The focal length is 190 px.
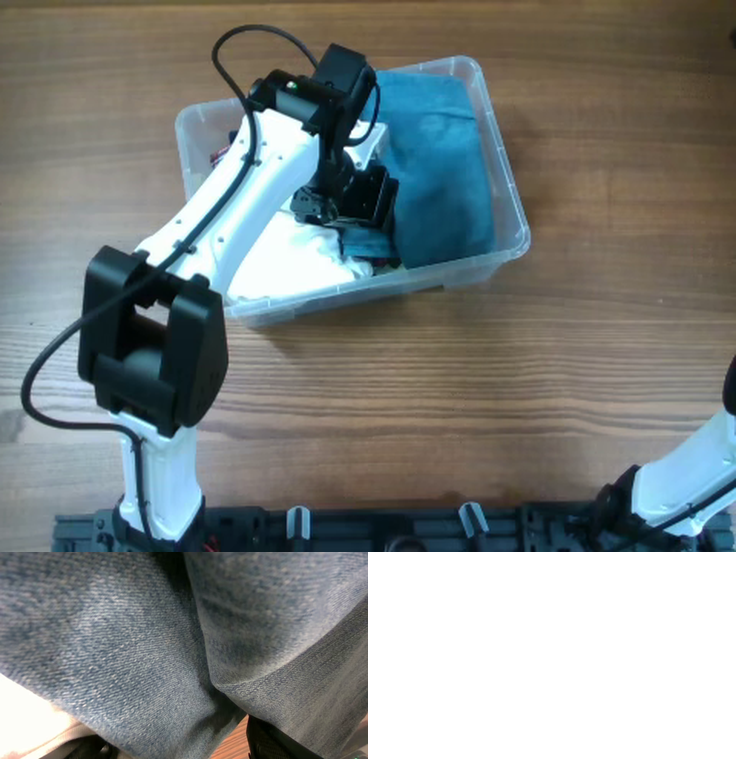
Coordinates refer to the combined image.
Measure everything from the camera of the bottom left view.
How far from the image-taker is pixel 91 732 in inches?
2.68

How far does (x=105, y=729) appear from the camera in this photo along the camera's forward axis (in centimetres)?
6.2

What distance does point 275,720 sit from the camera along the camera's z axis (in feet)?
0.270

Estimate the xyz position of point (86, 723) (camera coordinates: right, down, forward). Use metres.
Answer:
(-0.031, 0.021, 0.059)

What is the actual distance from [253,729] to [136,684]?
0.194 ft

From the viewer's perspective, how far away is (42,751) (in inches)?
2.68

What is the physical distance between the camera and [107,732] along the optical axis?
2.47 inches

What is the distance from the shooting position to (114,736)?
6.5 cm

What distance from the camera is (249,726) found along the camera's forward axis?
9.2 centimetres

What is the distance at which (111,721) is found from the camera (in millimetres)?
63

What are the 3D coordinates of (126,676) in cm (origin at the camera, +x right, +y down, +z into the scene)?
(-1.9, 0.7, 6.2)
